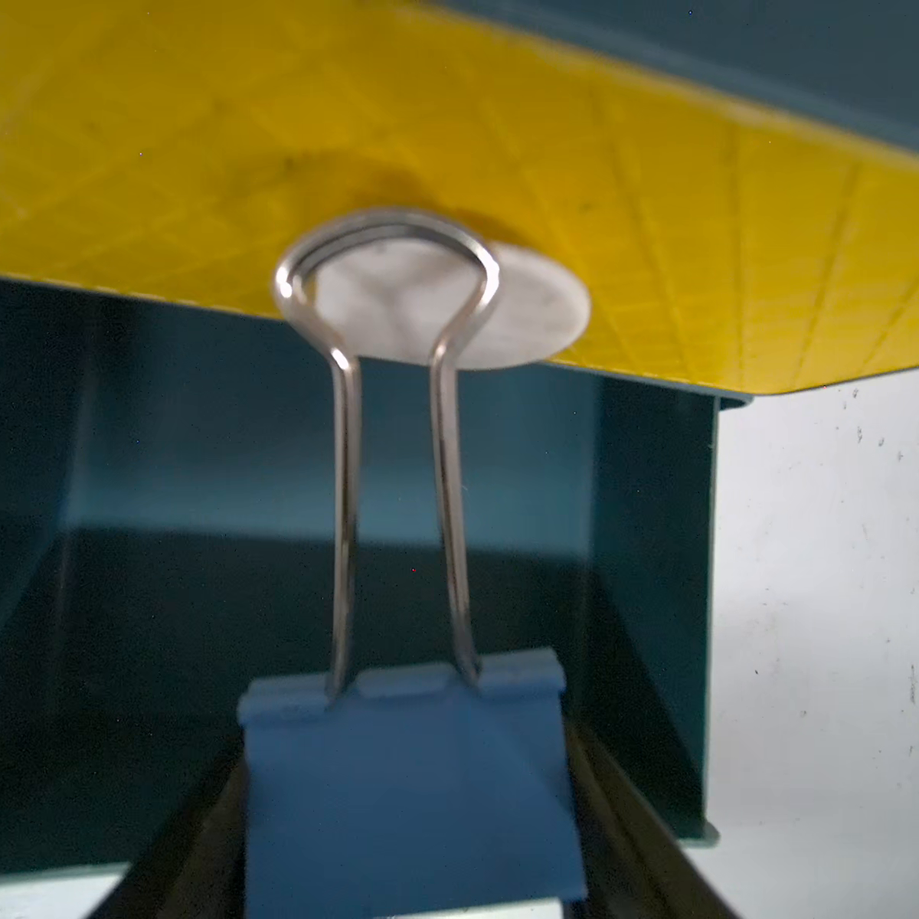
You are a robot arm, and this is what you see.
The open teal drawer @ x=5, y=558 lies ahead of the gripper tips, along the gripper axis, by 41mm.
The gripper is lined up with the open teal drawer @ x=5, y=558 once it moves 101mm to the left and 7mm up.
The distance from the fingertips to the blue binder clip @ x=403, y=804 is 21mm.
